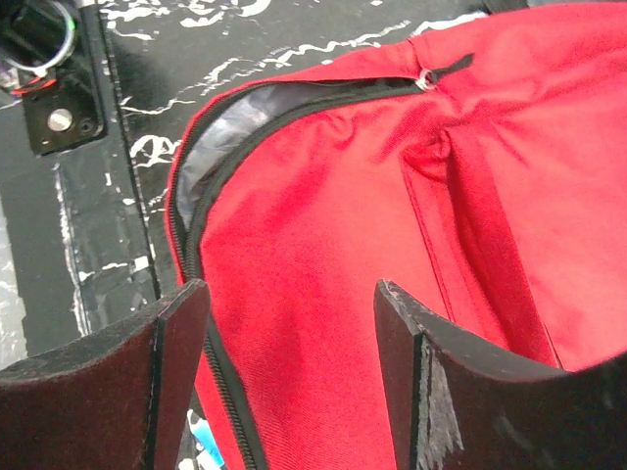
Depth ordering question: the spot at (473, 30) in front of the spot at (148, 141) relative to the camera?
A: No B: Yes
Answer:
B
How far away does the spot at (79, 289) sit from the point where this was shot?
A: 350 mm B: 223 mm
Answer:
A
Give the depth of the spot at (359, 399) relative to the camera.
A: 68 mm B: 132 mm C: 497 mm D: 256 mm
Answer:
D
